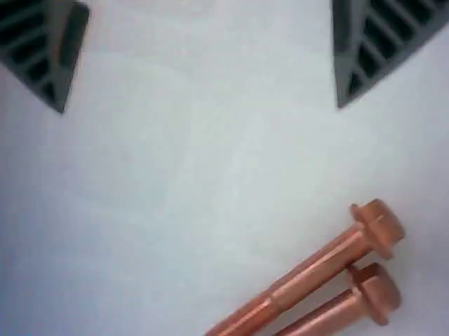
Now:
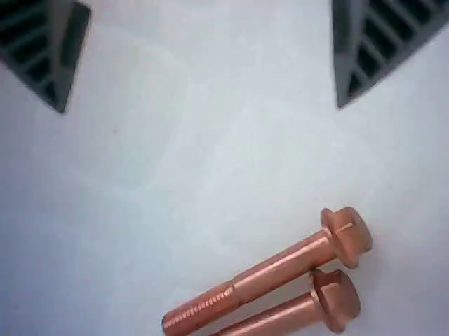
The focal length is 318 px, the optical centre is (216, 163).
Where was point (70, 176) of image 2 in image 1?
[66, 198]
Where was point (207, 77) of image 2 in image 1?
[185, 79]
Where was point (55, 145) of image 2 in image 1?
[48, 170]
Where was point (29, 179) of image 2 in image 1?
[28, 206]
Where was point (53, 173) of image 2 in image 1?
[50, 197]
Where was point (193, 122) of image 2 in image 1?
[179, 126]
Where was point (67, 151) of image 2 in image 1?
[60, 174]
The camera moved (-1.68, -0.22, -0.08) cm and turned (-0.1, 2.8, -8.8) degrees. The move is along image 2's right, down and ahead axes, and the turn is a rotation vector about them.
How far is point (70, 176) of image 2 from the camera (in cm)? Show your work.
Same point in image 1: (66, 198)
Lens distortion: small
With the camera's turn undone = (66, 198) rotated by (0.1, -2.8, 8.8) degrees = (43, 173)
Disparity in x = 43 - 70 = -27 px
Pixels from centre = 43 - 216 = -173 px
Depth = (focal length × move right - pixels from centre × move ahead) / disparity = (318 × (-1.68) - (-173) × (-0.08)) / (-27) = (-534.24 - 13.84) / (-27) = -548.08 / (-27) = 20.3 cm
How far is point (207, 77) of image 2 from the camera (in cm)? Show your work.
Same point in image 1: (185, 79)
Lens distortion: small
With the camera's turn undone = (185, 79) rotated by (0.1, -2.8, 8.8) degrees = (183, 73)
Disparity in x = 183 - 207 = -24 px
Pixels from centre = 183 - 216 = -33 px
Depth = (focal length × move right - pixels from centre × move ahead) / disparity = (318 × (-1.68) - (-33) × (-0.08)) / (-24) = (-534.24 - 2.64) / (-24) = -536.88 / (-24) = 22.4 cm
